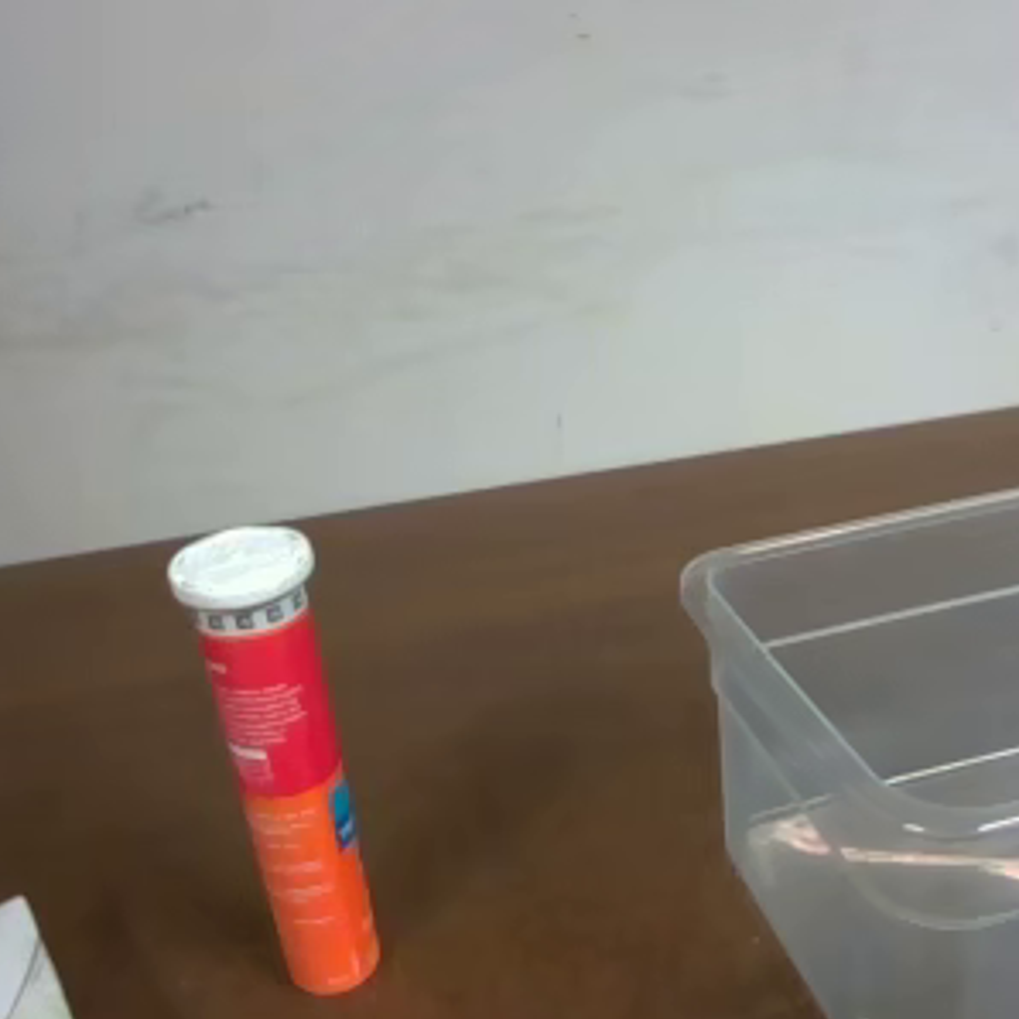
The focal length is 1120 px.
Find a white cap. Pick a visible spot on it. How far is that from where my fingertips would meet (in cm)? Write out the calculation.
Where the fingertips would meet: at (505, 1012), depth: about 9.5 cm
White cap: at (244, 565), depth: about 26.6 cm
Forward = object depth - fingertip depth = 26.6 - 9.5 = 17.1 cm
Right of the fingertips: about -6.4 cm
Down from the fingertips: about -4.7 cm
Total distance = sqrt(forward^2 + right^2 + down^2) = sqrt(17.1^2 + (-6.4)^2 + (-4.7)^2) = 18.9 cm
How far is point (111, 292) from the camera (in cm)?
56.3
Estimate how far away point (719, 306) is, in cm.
62.2
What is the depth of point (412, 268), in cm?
58.4
